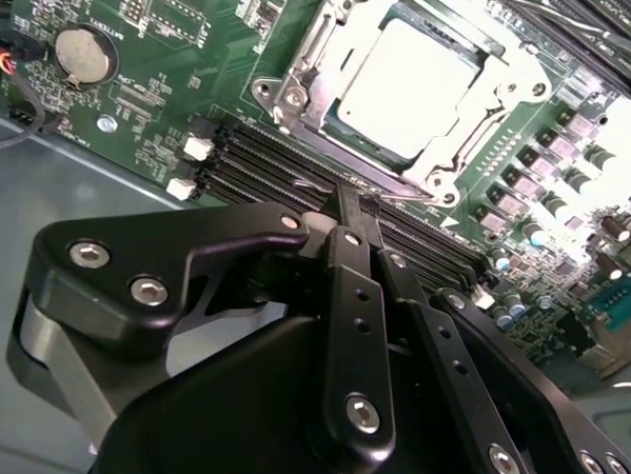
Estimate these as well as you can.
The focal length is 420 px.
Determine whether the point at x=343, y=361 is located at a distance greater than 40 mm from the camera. Yes
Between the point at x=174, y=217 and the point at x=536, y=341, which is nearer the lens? point at x=174, y=217
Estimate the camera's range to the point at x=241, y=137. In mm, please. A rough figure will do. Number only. 175
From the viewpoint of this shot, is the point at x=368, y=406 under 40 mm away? No
